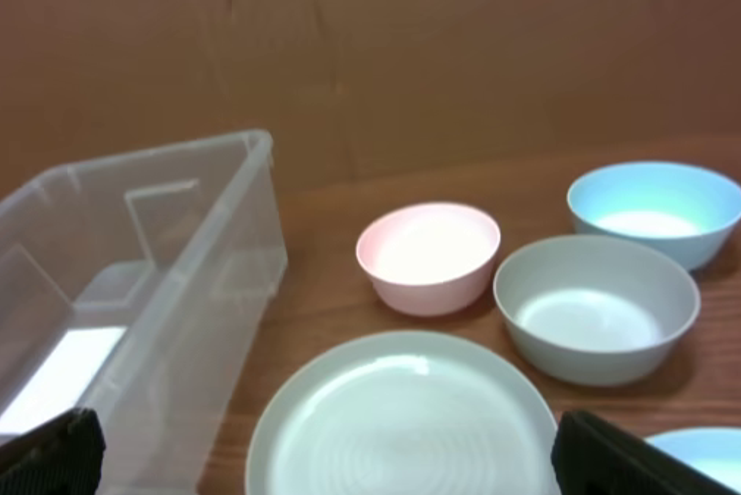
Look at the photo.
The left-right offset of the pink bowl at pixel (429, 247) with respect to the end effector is 4in right.
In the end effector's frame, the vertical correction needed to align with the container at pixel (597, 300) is 4in down.
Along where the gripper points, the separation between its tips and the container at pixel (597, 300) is 10in.
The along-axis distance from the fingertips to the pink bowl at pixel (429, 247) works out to 14in.
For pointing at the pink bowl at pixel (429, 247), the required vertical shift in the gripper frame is down.
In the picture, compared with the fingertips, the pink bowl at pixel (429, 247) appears higher.
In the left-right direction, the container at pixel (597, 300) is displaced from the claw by 8in right.
